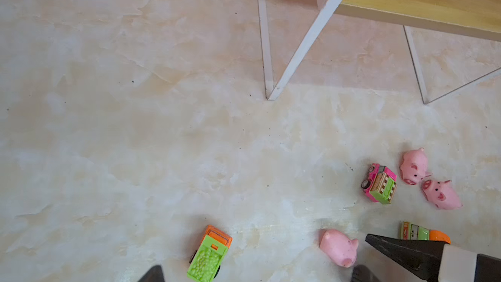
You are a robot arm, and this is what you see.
* **the pink-and-green slatted truck @ (379,182) from gripper fingertips (cm):** 27.5
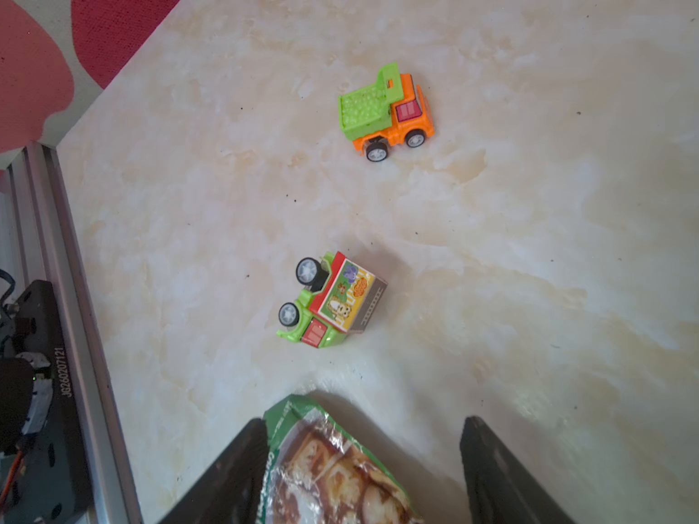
* **the tipped-over truck @ (331,299) from gripper fingertips (cm):** 6.2
